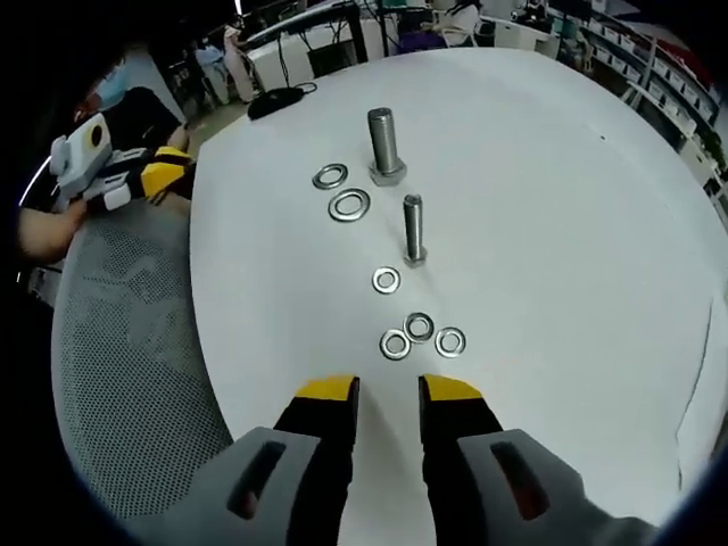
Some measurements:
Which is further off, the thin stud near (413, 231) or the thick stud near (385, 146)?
The thick stud.

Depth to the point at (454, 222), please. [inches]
About 7.0 in.

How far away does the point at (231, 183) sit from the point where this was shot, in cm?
About 25.3 cm.

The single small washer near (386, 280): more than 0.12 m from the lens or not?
Yes.

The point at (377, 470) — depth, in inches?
About 4.3 in.

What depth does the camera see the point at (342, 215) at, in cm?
About 19.4 cm.

